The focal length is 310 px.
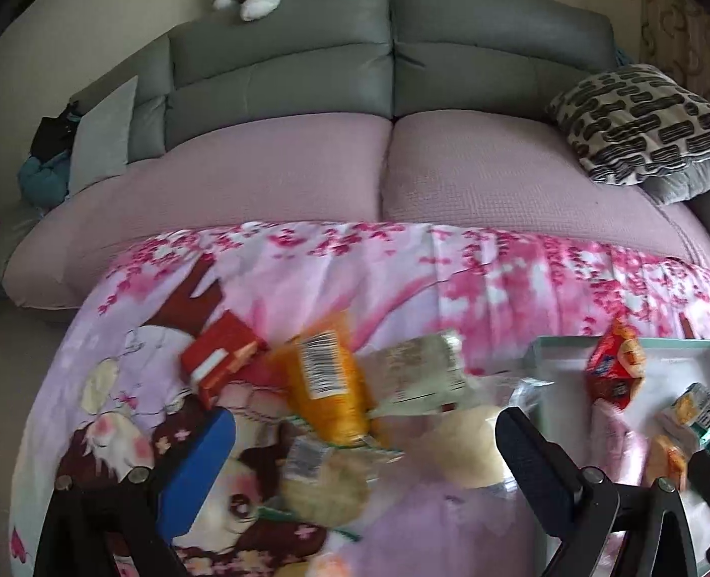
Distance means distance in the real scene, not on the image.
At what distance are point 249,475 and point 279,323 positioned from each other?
0.130 metres

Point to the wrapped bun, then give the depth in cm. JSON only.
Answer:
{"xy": [466, 446], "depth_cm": 13.9}

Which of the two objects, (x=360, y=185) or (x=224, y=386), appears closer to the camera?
(x=224, y=386)

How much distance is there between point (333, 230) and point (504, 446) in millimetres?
293

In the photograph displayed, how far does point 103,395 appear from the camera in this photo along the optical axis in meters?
0.214

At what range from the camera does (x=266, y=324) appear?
262mm

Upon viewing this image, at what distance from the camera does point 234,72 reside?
751 millimetres

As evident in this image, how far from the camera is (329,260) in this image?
312 millimetres

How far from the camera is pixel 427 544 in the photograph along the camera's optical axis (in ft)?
0.451

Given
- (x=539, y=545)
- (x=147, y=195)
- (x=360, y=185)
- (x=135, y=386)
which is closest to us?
(x=539, y=545)

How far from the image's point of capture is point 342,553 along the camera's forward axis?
0.457 feet

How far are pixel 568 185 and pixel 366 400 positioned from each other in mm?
455

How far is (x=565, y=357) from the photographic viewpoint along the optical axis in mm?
205

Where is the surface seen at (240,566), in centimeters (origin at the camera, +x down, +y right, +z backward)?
(18.0, -7.9, -13.2)

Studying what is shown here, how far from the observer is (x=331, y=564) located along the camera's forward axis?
0.122m

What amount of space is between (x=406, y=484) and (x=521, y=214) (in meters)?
0.347

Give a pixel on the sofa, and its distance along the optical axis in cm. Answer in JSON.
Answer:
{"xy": [390, 76], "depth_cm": 73.3}

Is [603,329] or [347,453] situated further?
[603,329]

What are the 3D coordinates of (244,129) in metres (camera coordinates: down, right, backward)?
(-0.444, -0.302, -0.732)

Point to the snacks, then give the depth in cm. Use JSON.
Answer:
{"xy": [325, 378], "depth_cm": 18.2}
